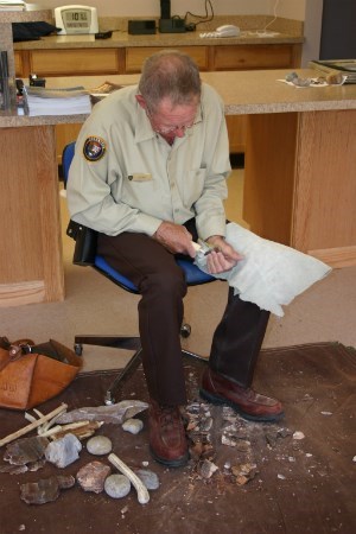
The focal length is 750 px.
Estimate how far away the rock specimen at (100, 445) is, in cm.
213.7
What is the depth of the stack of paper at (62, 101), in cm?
268.0
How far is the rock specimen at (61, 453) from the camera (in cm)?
208.2
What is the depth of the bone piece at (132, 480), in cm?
197.8
